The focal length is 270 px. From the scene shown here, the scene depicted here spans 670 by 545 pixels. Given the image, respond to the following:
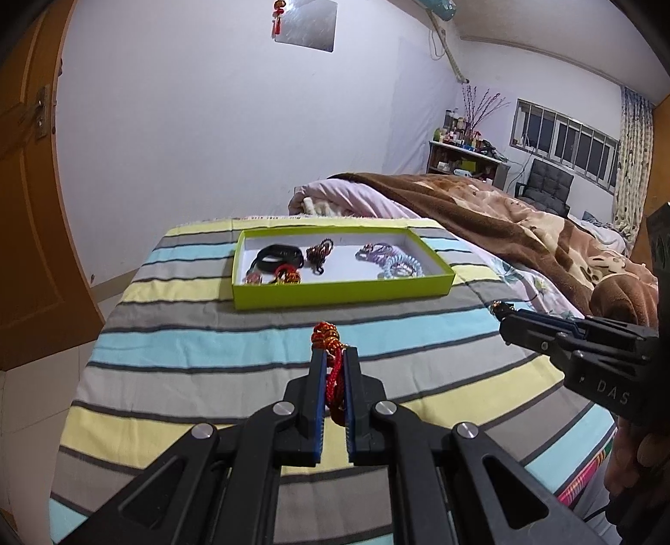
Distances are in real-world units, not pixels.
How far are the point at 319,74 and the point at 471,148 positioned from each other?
169.6 cm

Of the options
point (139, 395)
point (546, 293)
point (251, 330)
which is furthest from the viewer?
point (546, 293)

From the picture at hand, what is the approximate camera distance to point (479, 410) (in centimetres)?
19.0

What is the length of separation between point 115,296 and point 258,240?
1.14 metres

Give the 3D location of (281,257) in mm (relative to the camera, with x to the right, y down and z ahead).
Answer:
(-74, -21, 359)

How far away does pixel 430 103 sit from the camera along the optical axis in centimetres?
194.7

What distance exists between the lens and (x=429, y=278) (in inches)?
12.47

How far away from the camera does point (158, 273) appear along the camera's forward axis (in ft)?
1.05

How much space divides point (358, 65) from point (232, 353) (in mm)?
1817

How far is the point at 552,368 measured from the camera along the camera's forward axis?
229 millimetres

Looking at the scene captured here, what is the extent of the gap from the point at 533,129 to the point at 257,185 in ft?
8.31

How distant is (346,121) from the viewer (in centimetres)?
151.3

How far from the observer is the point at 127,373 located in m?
0.18

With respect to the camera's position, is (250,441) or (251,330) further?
(251,330)

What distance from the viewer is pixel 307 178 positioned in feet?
5.05

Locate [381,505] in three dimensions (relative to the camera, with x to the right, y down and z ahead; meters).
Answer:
(0.031, 0.153, 0.122)

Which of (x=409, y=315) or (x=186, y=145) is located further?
(x=186, y=145)

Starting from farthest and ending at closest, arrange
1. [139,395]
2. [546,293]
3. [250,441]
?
[546,293] → [139,395] → [250,441]

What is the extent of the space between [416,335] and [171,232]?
0.46 metres

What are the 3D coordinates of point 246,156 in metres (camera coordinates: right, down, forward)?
(-0.452, -0.604, 1.221)

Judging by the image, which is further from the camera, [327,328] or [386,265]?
[386,265]

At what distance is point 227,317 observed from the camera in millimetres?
266

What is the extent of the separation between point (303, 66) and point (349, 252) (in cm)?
133.9
